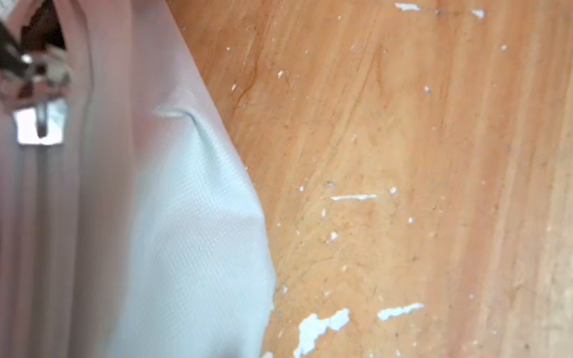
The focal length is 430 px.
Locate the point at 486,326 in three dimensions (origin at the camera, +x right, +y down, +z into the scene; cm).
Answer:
(7.9, 5.7, 20.8)

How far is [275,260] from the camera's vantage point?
0.222 metres

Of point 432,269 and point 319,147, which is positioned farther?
point 319,147

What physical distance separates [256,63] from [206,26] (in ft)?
0.141

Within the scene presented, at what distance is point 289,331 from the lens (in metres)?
0.212

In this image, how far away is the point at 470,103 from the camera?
235mm

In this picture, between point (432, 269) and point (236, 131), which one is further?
point (236, 131)

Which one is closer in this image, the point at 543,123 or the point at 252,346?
the point at 252,346

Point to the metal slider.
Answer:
(36,96)

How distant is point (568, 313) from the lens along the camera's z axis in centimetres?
20.8

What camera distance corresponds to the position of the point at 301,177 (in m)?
0.233

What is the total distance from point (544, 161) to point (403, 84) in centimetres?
6.7

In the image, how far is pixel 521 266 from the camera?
213 mm

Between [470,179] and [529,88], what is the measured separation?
5.0cm

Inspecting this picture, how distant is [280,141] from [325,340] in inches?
3.70

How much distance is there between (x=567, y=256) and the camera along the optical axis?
0.213 m

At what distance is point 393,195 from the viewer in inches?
8.89

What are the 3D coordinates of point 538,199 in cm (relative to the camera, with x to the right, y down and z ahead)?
(10.4, 0.8, 22.0)
